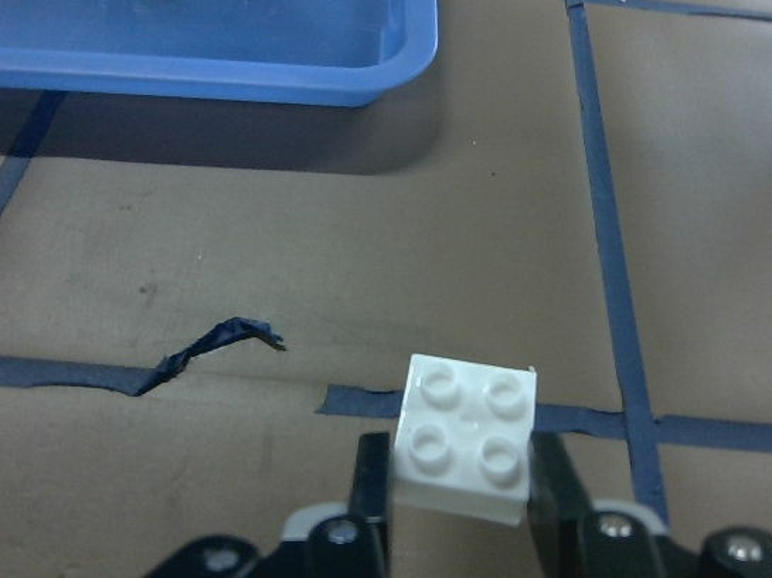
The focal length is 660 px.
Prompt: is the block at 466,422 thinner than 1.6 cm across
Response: no

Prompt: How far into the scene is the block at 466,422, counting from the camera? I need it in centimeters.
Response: 15.5 cm

